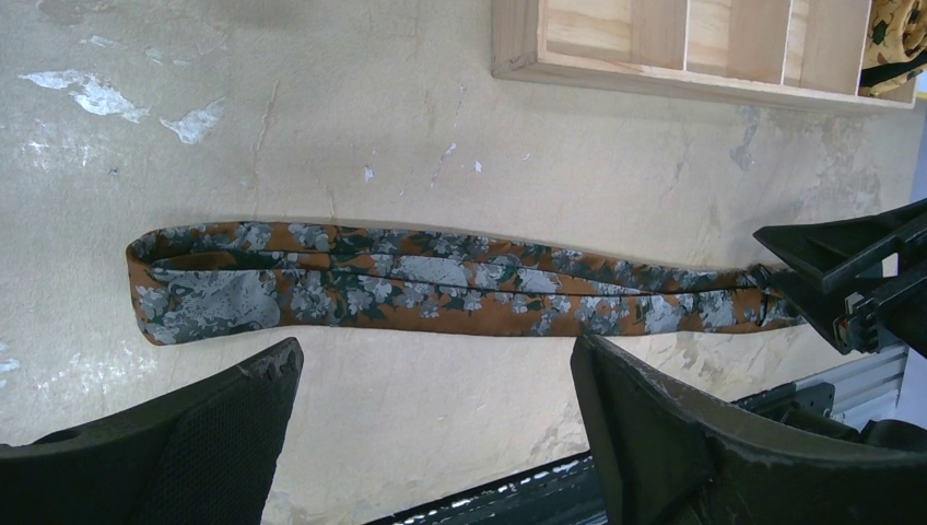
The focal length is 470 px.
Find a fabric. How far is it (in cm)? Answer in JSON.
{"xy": [230, 278], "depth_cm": 21.0}
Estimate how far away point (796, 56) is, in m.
0.423
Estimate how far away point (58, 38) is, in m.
0.196
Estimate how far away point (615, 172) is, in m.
0.352
